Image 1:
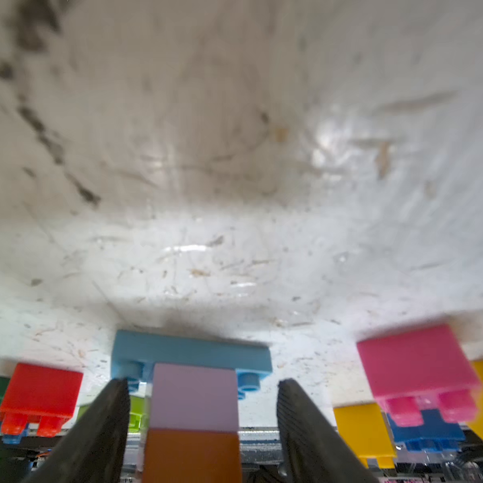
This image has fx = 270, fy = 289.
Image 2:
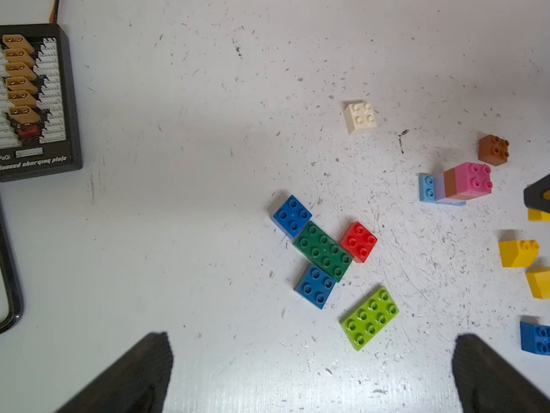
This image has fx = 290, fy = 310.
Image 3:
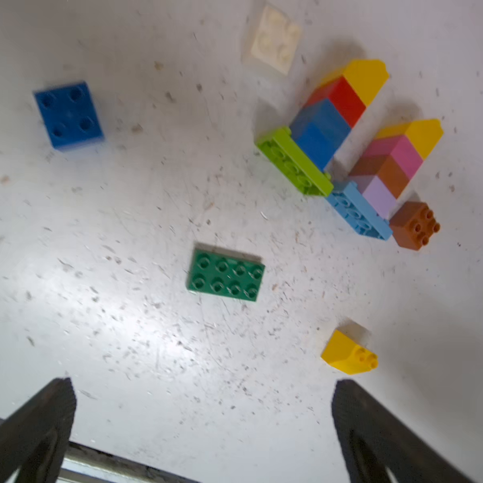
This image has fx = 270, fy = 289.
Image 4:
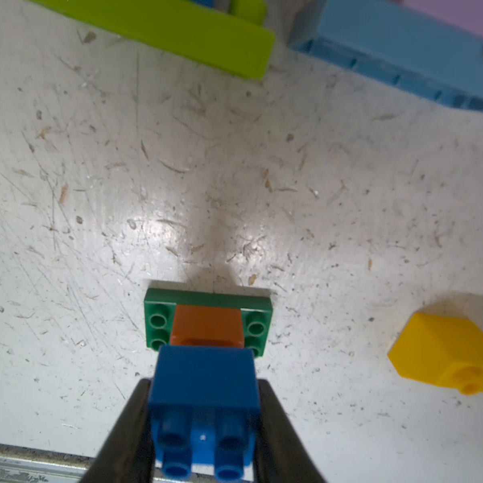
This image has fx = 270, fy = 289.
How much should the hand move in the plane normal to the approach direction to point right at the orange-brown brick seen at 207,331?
You'd go 2 millimetres right and 3 millimetres up.
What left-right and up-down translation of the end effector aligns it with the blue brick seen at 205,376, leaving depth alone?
Move the gripper 0 millimetres right and 17 millimetres up.
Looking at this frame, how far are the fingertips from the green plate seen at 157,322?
49 millimetres, roughly.
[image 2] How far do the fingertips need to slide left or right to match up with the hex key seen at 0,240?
About 276 millimetres left.
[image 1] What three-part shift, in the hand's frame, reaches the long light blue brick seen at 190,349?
5 millimetres left, 7 millimetres up and 12 millimetres forward to get there.
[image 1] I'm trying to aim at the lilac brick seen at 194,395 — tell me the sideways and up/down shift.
Go 3 millimetres left and 0 millimetres down.
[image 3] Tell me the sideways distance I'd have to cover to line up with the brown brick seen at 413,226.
192 millimetres right, approximately.
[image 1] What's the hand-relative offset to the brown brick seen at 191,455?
Should be 4 millimetres left, 8 millimetres down and 15 millimetres back.
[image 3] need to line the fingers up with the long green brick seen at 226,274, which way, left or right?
Right, I think.
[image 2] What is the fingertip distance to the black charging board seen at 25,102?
That's about 345 millimetres.
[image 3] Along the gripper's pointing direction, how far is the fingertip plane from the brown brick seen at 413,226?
162 millimetres forward.
